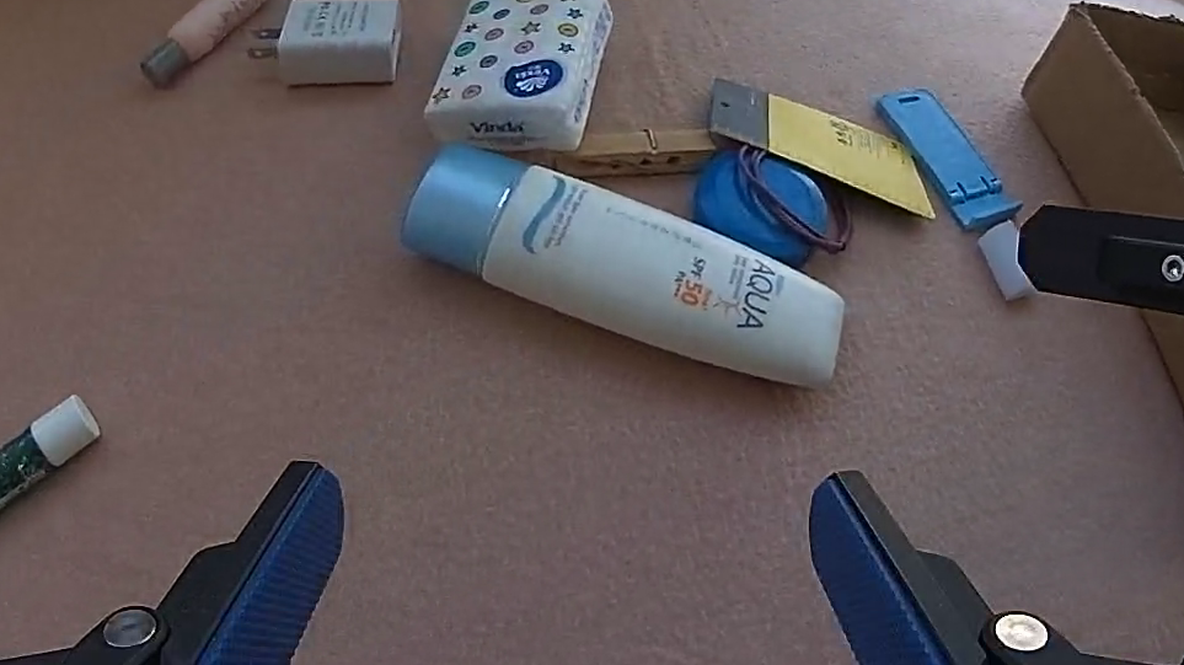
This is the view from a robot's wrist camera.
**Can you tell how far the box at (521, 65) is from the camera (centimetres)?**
25.9 cm.

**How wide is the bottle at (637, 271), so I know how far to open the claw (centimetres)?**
4.1 cm.

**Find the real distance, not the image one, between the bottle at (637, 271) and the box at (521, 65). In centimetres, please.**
8.7 cm.

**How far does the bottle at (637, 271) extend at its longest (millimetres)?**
142 mm.

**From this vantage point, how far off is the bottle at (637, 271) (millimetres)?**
227 mm.

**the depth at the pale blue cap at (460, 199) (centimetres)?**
23.2 cm.

